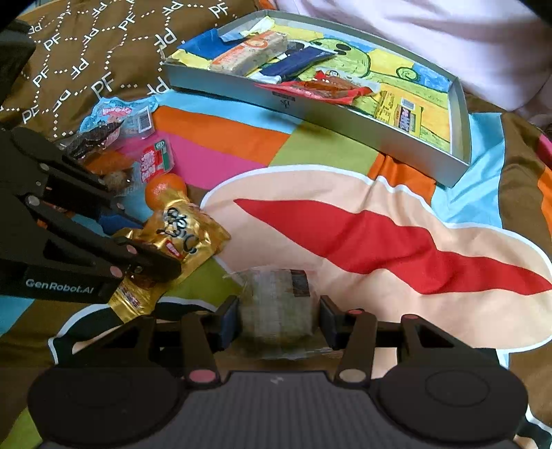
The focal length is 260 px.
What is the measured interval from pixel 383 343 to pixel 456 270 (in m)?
0.125

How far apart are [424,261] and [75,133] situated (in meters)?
0.363

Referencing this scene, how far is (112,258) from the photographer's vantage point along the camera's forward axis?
0.102 metres

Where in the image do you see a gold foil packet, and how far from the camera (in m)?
(179, 238), 0.162 m

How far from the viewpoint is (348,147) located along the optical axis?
21.8 centimetres

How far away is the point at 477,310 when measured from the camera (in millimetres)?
126

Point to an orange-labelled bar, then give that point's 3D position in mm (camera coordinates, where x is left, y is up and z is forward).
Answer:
(248, 57), at (34, 211, 240)

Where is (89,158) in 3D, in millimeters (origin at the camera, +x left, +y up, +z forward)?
(194, 84, 200)

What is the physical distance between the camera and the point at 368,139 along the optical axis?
0.211 m

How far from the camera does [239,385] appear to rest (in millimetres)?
53

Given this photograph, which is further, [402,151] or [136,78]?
[136,78]

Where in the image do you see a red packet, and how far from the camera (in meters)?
[328, 88], 0.208 meters

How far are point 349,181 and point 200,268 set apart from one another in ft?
0.453

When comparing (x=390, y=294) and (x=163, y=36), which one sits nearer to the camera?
(x=390, y=294)

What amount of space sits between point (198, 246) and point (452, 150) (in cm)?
27.2

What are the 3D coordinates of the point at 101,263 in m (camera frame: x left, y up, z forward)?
(0.074, -0.010, 0.089)

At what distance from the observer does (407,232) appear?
0.600 feet

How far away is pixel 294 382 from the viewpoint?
0.179ft

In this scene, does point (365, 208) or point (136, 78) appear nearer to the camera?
point (365, 208)

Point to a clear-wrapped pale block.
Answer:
(276, 301)

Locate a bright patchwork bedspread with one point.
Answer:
(328, 145)

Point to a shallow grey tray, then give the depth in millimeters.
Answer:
(348, 124), 208 millimeters

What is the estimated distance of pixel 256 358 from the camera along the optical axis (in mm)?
123
